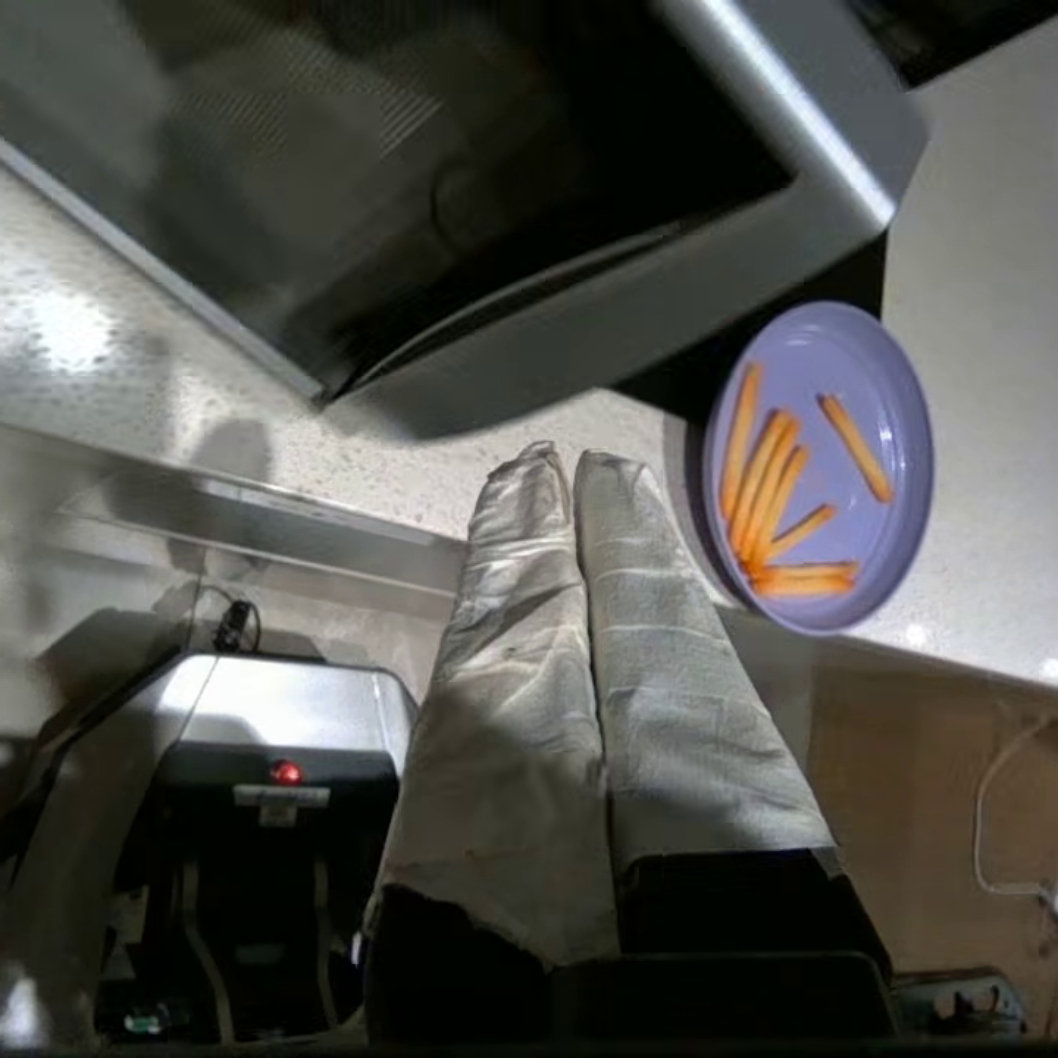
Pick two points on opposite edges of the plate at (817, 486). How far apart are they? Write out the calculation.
Real size ≈ 19.9 cm
Edge pixels: (809, 634), (828, 302)
Apparent size = sqrt((828 - 809)^2 + (634 - 302)^2) = 333 px
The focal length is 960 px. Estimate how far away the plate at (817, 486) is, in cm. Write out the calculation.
Distance from the camera = focal length * real size / apparent size = 960 * 19.9 / 333 = 57.4 cm
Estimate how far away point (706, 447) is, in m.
0.528
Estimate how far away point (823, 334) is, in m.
0.580
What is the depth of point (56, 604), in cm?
112.7
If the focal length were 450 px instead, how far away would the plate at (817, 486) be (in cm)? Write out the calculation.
Distance from the camera = focal length * real size / apparent size = 450 * 19.9 / 333 = 26.9 cm
